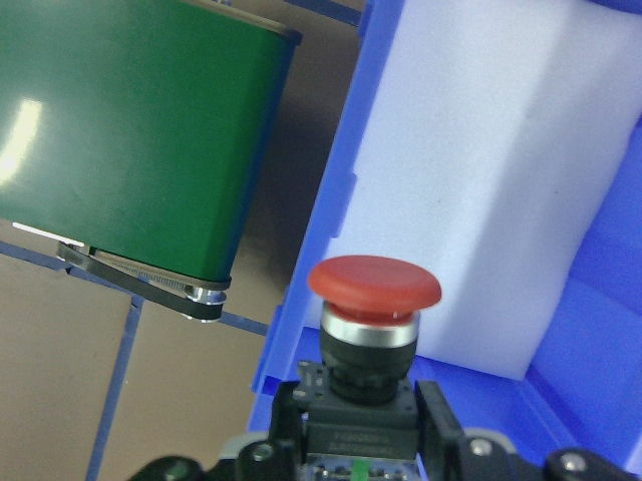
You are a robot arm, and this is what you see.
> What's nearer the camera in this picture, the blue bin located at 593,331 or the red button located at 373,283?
It's the red button.
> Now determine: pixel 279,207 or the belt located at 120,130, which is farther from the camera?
Pixel 279,207 is deeper.
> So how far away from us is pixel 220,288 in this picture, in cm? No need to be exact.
29 cm.
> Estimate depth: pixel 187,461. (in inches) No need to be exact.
I'd estimate 4 in.
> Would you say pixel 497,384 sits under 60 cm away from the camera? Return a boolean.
true
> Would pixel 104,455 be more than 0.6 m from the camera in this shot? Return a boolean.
false
